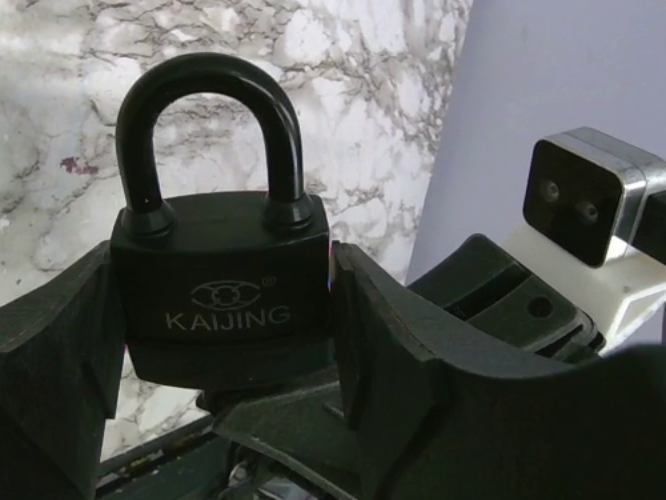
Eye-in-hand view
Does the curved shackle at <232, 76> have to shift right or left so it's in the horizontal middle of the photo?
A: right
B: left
A
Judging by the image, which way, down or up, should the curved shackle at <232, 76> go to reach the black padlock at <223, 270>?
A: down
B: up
A
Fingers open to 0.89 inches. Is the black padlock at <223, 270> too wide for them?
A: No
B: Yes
B
